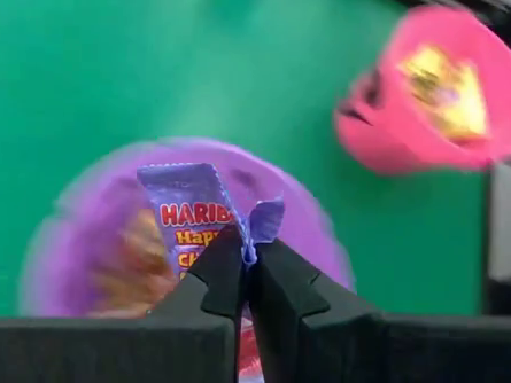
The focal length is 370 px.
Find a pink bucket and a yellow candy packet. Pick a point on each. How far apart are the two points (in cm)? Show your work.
Pink bucket: at (387, 134), depth ≈ 35.3 cm
Yellow candy packet: at (443, 83), depth ≈ 32.8 cm
Offset in the image plane ≈ 5.8 cm
Depth offset = 35.3 − 32.8 = 2.5 cm
Straight-line distance = √(offset in the image plane² + depth offset²) = √(5.8² + 2.5²) = 6.3 cm
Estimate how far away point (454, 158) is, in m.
0.32
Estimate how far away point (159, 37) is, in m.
0.40
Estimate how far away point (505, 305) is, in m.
0.42
